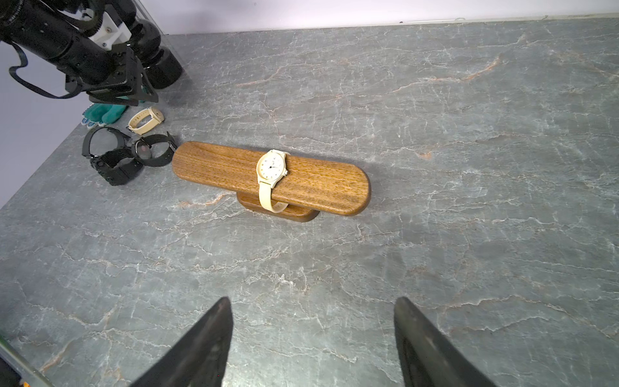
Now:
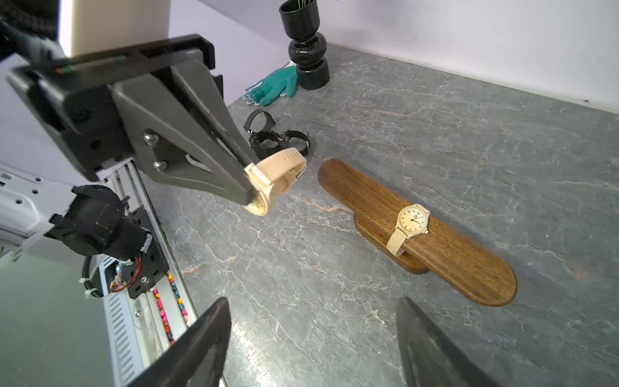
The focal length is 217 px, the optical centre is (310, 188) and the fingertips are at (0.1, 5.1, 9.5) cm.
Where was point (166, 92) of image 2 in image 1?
out of view
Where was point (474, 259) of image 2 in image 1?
[332, 177]
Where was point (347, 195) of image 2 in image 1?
[207, 174]
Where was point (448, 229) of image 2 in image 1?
[305, 160]
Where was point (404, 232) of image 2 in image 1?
[267, 182]
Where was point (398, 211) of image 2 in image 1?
[256, 165]
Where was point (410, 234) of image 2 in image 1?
[273, 182]
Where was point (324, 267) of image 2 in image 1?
[222, 262]
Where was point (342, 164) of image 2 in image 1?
[194, 144]
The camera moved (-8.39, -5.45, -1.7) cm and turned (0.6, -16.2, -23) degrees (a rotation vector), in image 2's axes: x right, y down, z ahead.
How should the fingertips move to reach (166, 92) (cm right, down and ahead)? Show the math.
Match in image 1: out of view, so can't triangulate
Depth ~ 11.1 cm
Right of the camera ~ -7.4 cm
Down from the camera ~ -4.6 cm
From the fingertips = (right, down, depth) - fingertips = (-7.4, -4.6, 11.1) - (0.1, 5.1, 9.5) = (-7.5, -9.7, 1.6) cm
Between the fingers? no
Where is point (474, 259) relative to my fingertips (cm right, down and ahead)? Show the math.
Match in image 1: (332, 177)
Lens distortion: small
With the camera's turn undone = (332, 177) rotated by (-0.6, 16.2, 23) degrees = (398, 202)
Parallax in x = 398 - 474 = -76 px
Pixels from centre = 398 - 310 = 88 px
Depth = (focal length * move right - pixels from centre * move ahead) / parallax = (217 * (-8.39) - 88 * (-1.7)) / (-76) = (-1820.63 - (-149.6)) / (-76) = -1671.03 / (-76) = 22.0 cm
Right of the camera ~ 16.6 cm
Down from the camera ~ 6.8 cm
From the fingertips = (right, down, depth) - fingertips = (16.6, 6.8, 22.0) - (0.1, 5.1, 9.5) = (16.5, 1.7, 12.5) cm
Between the fingers? no
